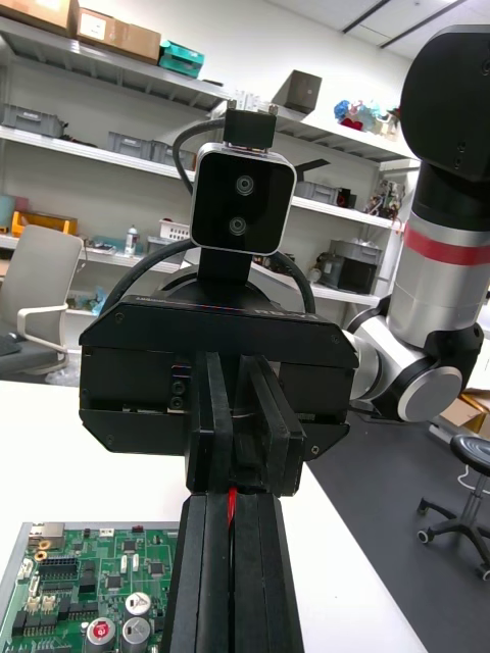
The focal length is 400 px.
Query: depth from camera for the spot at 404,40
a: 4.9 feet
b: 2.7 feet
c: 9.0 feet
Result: c
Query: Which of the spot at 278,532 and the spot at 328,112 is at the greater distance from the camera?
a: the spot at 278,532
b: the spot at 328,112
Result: b
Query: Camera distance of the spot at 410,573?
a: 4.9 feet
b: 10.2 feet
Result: a
